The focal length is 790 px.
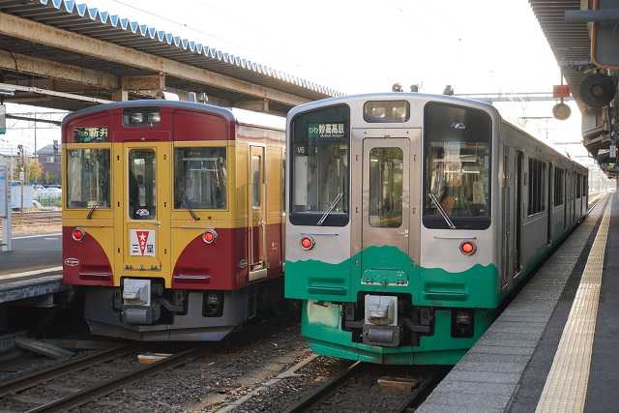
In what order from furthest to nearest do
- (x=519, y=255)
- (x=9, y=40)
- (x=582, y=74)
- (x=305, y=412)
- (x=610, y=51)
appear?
1. (x=582, y=74)
2. (x=9, y=40)
3. (x=519, y=255)
4. (x=305, y=412)
5. (x=610, y=51)

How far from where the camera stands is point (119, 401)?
7254 millimetres

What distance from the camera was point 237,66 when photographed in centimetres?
1609

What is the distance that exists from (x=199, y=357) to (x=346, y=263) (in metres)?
2.51

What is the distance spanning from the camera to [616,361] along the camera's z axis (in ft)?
18.8

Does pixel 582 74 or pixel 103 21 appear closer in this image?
pixel 103 21

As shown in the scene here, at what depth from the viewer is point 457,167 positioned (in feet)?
24.1

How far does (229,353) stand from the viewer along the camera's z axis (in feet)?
30.4

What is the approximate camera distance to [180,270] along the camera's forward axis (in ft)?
29.6

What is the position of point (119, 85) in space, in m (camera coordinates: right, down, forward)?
(-3.75, -2.39, 15.62)

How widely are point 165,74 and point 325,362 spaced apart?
324 inches

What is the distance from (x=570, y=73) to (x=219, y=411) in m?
13.6

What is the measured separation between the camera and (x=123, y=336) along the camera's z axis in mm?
9461

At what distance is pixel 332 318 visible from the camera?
25.6 feet

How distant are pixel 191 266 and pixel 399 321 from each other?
8.94 ft

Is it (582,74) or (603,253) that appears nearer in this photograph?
(603,253)

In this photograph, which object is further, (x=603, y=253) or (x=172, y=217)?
(x=603, y=253)

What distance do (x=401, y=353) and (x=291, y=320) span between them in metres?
3.91

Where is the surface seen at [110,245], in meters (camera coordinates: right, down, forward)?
(-2.31, 0.45, 9.20)

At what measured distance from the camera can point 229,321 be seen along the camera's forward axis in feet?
30.0

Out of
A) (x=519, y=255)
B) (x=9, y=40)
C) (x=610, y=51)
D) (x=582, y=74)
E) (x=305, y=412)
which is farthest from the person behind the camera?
(x=582, y=74)

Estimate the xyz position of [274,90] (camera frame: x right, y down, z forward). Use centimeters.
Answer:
(-88, -290, 1980)

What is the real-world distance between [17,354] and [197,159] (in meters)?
3.24
